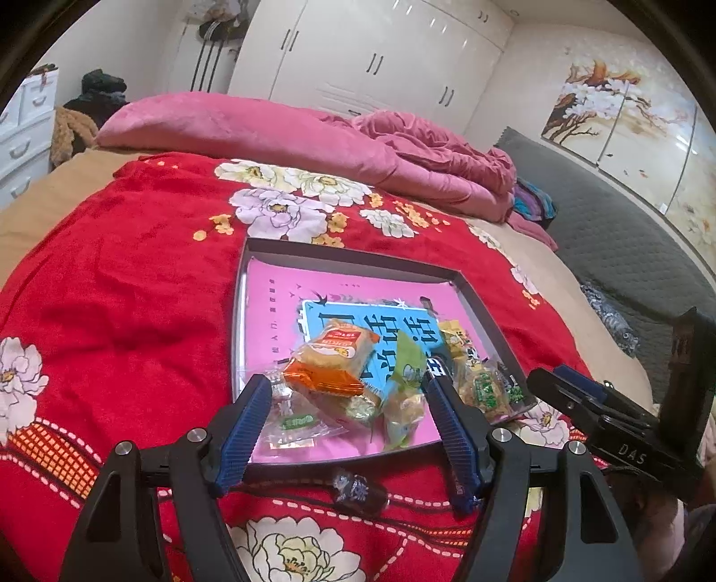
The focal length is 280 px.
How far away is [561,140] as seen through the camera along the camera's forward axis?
1332 mm

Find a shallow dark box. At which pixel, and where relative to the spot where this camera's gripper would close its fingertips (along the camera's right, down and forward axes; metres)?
(483, 309), offset (0.179, -0.031, 0.216)

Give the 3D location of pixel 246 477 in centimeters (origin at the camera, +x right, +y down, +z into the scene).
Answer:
(-6.9, 11.1, 14.7)

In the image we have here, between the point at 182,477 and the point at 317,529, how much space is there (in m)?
0.126

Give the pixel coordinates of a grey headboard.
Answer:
(627,233)

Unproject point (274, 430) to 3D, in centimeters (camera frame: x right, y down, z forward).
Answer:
(-4.9, 7.7, 15.5)

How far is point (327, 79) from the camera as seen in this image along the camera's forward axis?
1824 mm

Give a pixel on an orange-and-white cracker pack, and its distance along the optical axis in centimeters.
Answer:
(331, 363), 17.6 centimeters

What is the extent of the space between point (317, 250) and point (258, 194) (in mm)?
164

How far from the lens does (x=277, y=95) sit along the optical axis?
184.7 cm

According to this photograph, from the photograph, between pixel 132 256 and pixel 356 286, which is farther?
pixel 356 286

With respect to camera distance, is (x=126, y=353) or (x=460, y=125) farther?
(x=460, y=125)

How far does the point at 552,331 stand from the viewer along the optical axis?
1.369ft

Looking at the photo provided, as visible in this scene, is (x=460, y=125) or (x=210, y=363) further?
(x=460, y=125)

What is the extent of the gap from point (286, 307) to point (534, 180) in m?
1.977

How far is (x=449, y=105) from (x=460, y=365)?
2.960 m

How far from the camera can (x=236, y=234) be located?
12.32 inches

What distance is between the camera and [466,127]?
7.605 feet

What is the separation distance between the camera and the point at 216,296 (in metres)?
0.234

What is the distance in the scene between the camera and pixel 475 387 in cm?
21.4
